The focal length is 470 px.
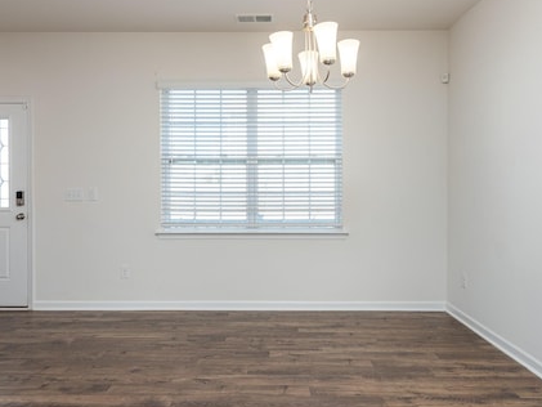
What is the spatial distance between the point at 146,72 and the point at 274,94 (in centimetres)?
130

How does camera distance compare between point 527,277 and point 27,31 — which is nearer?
point 527,277

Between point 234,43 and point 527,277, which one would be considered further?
point 234,43

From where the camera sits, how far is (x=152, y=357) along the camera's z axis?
338cm

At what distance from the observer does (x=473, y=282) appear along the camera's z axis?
4059 mm

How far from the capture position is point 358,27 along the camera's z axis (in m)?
4.48

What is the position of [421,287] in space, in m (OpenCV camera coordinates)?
(1.50, 0.84, 4.66)

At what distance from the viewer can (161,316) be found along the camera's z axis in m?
4.45

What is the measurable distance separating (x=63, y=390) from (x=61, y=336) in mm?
1126

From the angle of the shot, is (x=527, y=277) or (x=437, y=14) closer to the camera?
(x=527, y=277)

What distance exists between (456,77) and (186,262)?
3.15m

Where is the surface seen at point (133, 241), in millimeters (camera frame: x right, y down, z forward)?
(-1376, 377, 4648)

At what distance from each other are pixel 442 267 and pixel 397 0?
254 cm

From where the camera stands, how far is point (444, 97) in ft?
15.0

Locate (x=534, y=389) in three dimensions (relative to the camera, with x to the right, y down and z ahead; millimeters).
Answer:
(1594, 1123, 2852)

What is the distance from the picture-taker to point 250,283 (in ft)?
15.4

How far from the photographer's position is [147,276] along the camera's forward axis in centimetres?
467

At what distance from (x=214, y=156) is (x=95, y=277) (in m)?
1.69

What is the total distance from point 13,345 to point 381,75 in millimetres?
4009

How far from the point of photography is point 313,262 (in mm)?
4661

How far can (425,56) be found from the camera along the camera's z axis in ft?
15.0
